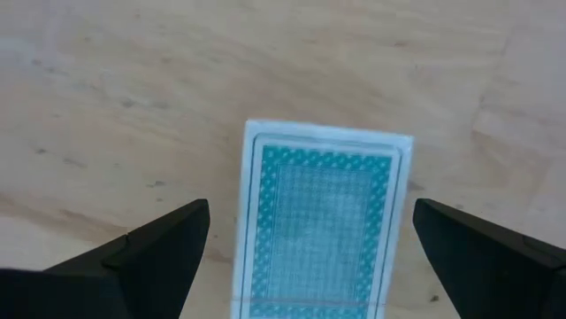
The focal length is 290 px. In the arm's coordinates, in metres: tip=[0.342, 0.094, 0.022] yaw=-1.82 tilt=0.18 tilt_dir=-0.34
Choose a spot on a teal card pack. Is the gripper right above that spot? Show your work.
Teal card pack: pixel (325, 174)
Going straight down, the gripper lands at: (309, 200)
Gap right in the image: about 0.007 m
Gap up in the image: about 0.011 m
Image right, in the arm's axes = (cos(yaw), sin(yaw)) = (cos(-1.82), sin(-1.82)) = (-0.247, -0.969)
Image up, in the arm's axes = (-sin(yaw), cos(yaw)) = (0.969, -0.247)
Move = gap right * image right + gap up * image up = 0.007 * (-0.247, -0.969) + 0.011 * (0.969, -0.247) = (0.009, -0.009) m
Target = tip + move = (0.342, 0.094) + (0.009, -0.009) = (0.351, 0.085) m
Length of the move = sqrt(0.009^2 + (-0.009)^2) = 0.013 m
Lined up (within 0.02 m)? 0.013 < 0.02, so yes
